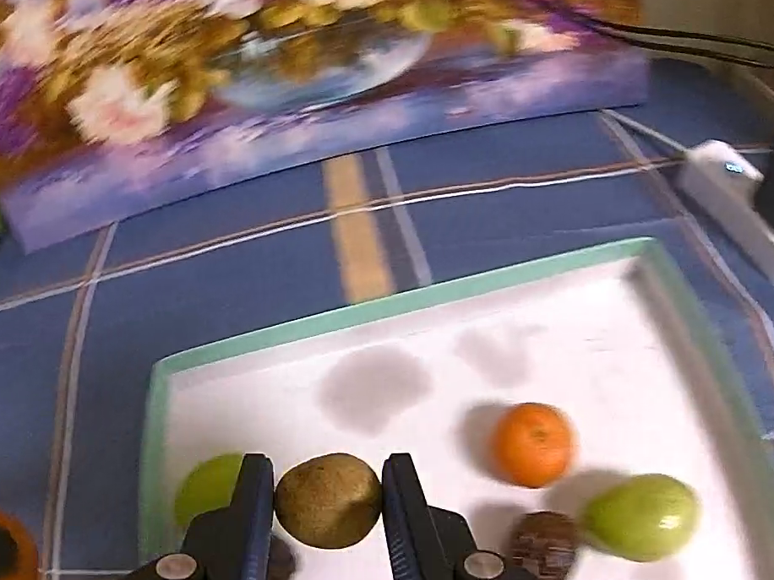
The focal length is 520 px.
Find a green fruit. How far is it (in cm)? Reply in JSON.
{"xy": [644, 514], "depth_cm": 16.8}
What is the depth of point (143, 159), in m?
0.388
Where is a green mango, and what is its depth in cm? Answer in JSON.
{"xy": [208, 485], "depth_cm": 22.4}
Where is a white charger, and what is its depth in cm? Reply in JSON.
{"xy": [745, 213], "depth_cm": 24.9}
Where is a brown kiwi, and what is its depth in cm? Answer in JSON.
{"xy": [329, 498], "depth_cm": 11.2}
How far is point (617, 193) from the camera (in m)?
0.313
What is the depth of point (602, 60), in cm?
33.6
